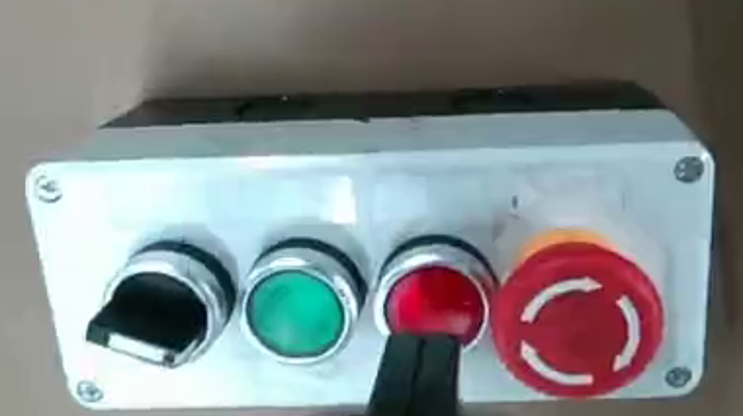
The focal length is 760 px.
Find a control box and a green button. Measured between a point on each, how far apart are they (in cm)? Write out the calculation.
Control box: at (239, 245), depth ≈ 18.8 cm
Green button: at (296, 317), depth ≈ 18.1 cm
Difference across the image ≈ 2.3 cm
Depth difference = 18.8 - 18.1 = 0.7 cm
Distance = √(difference across the image² + depth difference²) = √(2.3² + 0.7²) = 2.4 cm
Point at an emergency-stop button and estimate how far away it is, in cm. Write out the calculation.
Location: (577, 311)
Edges: (493, 320), (661, 320)
Span in pixels = 661 - 493 = 168 px
Real span ≈ 3.8 cm
Distance from the camera = focal length × real span / span in pixels = 760 × 3.8 / 168 = 17.2 cm
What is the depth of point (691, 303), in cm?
19.0
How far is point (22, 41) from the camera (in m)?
0.243
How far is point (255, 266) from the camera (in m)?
0.182
